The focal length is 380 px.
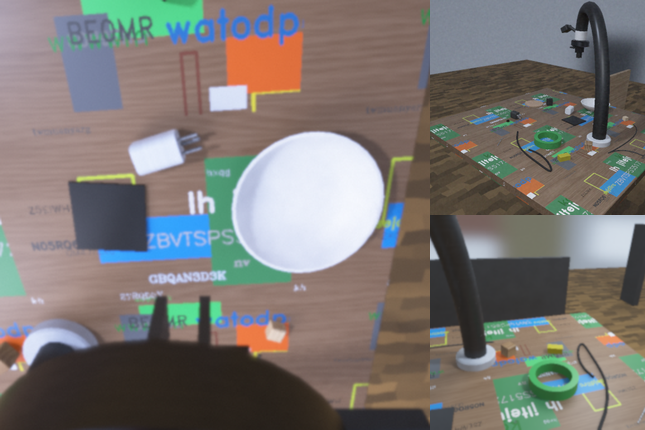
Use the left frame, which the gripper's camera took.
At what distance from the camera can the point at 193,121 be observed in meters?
0.363

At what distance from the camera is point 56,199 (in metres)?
0.392

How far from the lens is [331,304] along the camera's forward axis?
44.9cm

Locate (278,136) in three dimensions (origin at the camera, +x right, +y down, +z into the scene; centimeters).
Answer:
(6.0, -7.3, 37.0)

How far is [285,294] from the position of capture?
1.452 ft

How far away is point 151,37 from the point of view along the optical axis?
0.336 m

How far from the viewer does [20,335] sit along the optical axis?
46.3 cm

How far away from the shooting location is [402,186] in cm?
39.1

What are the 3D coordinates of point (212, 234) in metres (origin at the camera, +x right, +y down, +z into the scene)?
(-0.003, 0.022, 0.410)

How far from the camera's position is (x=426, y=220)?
1340mm

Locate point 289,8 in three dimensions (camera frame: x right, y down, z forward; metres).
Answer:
(0.061, -0.169, 0.329)

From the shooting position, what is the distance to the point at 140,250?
412 millimetres
